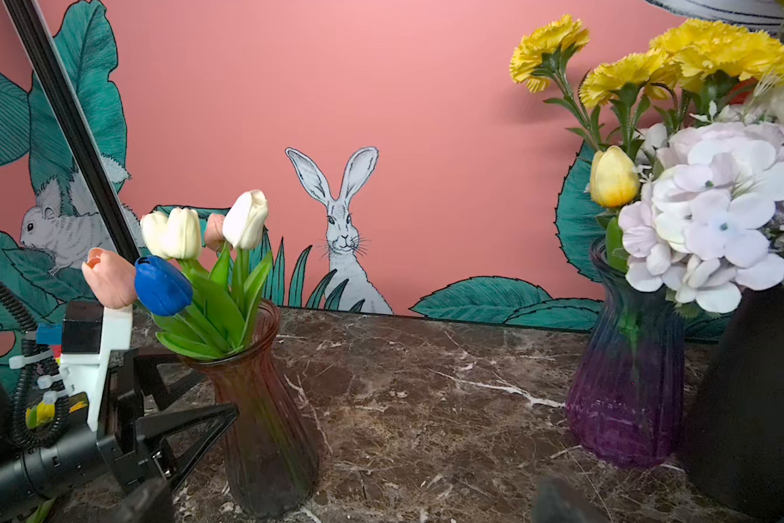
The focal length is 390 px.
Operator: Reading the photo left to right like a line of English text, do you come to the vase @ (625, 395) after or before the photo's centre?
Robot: after
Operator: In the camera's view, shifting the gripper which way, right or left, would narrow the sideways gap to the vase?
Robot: right
